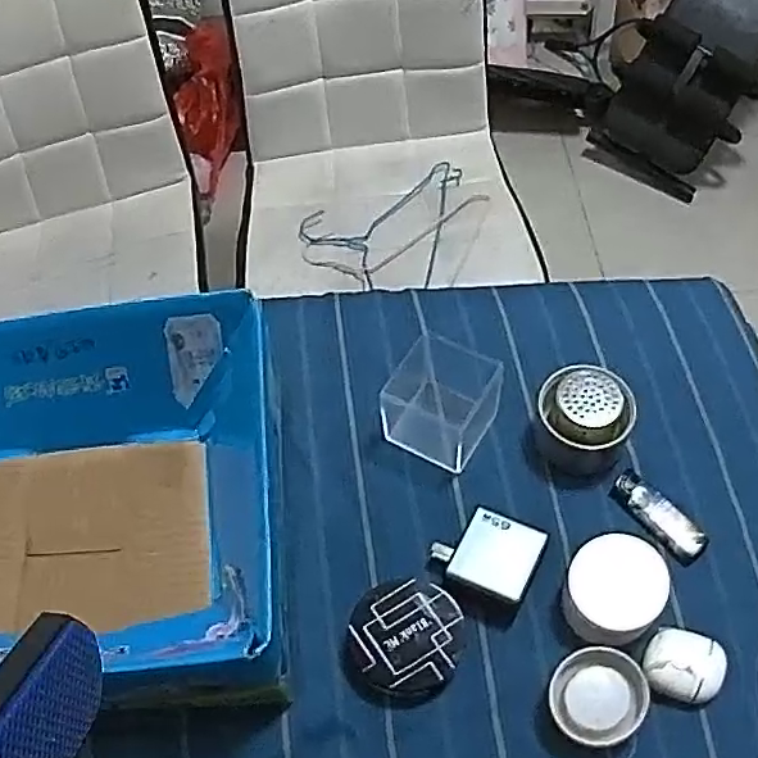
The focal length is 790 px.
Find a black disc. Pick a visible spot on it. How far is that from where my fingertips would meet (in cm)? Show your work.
Where the fingertips would meet: pixel (432, 610), depth ≈ 12.9 cm
Black disc: pixel (403, 648), depth ≈ 47.1 cm
Forward = object depth − fingertip depth = 47.1 − 12.9 = 34.2 cm
Right of the fingertips ≈ -1.5 cm
Down from the fingertips ≈ 12.1 cm
Total distance = √(forward² + right² + down²) = √(34.2² + (-1.5)² + 12.1²) = 36.3 cm
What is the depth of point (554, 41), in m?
2.101
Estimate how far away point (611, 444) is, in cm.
53.5
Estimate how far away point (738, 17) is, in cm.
159.6
